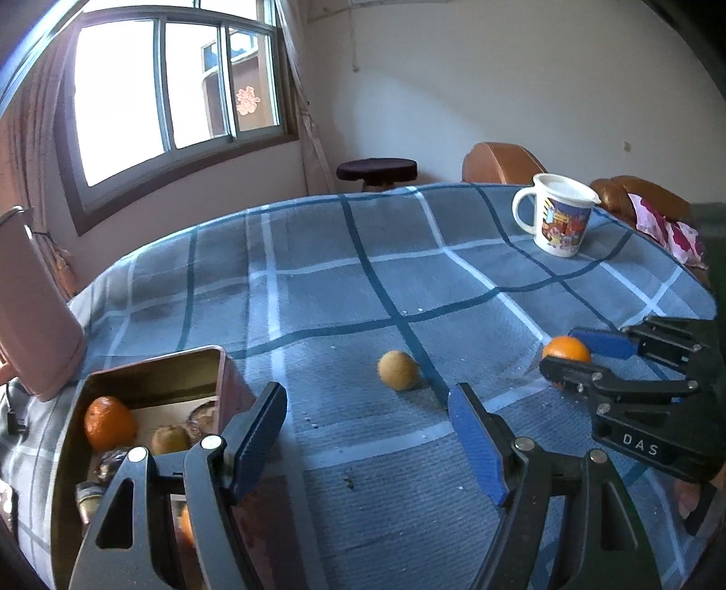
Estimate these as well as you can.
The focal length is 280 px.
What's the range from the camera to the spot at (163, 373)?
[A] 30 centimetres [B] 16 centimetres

B

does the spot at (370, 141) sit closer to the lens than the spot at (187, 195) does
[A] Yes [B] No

B

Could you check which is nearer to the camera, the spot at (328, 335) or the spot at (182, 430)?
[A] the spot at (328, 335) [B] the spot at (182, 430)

B

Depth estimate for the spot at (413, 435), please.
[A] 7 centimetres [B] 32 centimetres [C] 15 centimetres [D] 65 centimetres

C

